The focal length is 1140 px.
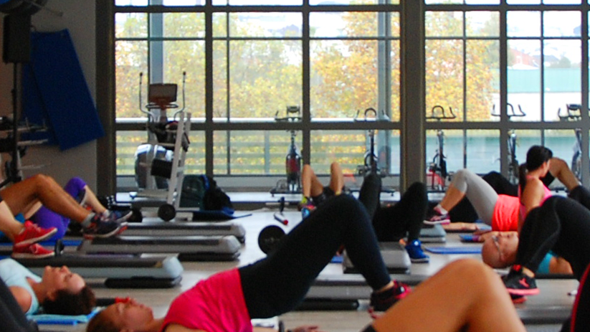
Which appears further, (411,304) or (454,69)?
(454,69)

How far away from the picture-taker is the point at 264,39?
44.2 feet

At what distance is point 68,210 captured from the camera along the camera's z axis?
722 cm

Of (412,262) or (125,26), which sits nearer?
(412,262)

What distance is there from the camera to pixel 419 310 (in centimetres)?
205

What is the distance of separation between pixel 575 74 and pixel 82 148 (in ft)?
18.8

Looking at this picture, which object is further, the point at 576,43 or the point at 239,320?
the point at 576,43

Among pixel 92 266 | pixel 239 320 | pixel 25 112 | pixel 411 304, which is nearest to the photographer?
pixel 411 304

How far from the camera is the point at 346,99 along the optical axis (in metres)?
13.6

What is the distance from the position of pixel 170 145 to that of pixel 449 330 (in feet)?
31.5

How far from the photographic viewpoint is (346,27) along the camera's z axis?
1351 cm

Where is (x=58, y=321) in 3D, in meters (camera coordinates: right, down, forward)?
(-1.06, 0.69, 5.02)

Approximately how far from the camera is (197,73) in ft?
43.8

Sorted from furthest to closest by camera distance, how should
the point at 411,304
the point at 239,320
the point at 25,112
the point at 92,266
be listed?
the point at 25,112, the point at 92,266, the point at 239,320, the point at 411,304

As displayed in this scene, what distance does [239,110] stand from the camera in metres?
13.4

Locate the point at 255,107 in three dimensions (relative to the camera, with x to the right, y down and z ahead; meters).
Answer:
(-0.47, -0.68, 13.45)

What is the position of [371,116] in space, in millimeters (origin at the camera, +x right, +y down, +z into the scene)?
(877, -568, 13585)

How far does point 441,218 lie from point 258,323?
482cm

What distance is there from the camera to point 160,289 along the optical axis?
6.58m

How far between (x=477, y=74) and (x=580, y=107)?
1219 mm

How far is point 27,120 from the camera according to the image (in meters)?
12.6

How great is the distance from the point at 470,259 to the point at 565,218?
2648 millimetres

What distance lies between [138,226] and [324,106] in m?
5.15
